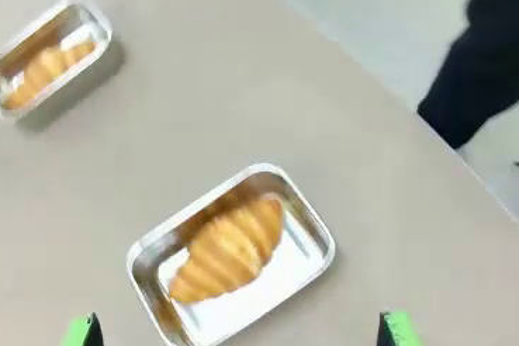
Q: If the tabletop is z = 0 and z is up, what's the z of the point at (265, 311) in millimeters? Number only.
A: 24
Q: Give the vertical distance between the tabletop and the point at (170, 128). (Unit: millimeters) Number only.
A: 0
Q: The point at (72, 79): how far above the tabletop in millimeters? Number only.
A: 45
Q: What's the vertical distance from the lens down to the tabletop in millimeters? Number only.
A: 510
